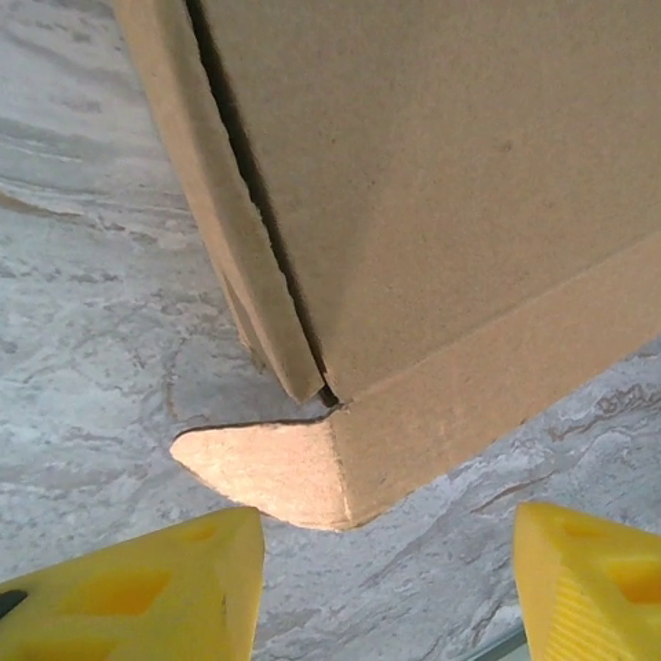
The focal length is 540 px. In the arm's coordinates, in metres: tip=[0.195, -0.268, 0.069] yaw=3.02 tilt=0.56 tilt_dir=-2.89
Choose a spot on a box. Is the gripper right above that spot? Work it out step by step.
Box: at (508, 205)
Spot straight below the gripper: (272, 418)
Error right in the image: about 0.040 m
Error up in the image: about 0.054 m
Image right, in the arm's axes = (cos(yaw), sin(yaw)) = (cos(3.02), sin(3.02)) = (-0.993, 0.121)
Image up, in the arm's axes = (-sin(yaw), cos(yaw)) = (-0.121, -0.993)
Move = error right * image right + error up * image up = 0.040 * (-0.993, 0.121) + 0.054 * (-0.121, -0.993) = (-0.046, -0.049) m
Goal = tip + move = (0.195, -0.268) + (-0.046, -0.049) = (0.149, -0.317) m
Length of the move = sqrt((-0.046)^2 + (-0.049)^2) = 0.067 m
Lined up (within 0.02 m)? 0.067 >= 0.02, so no
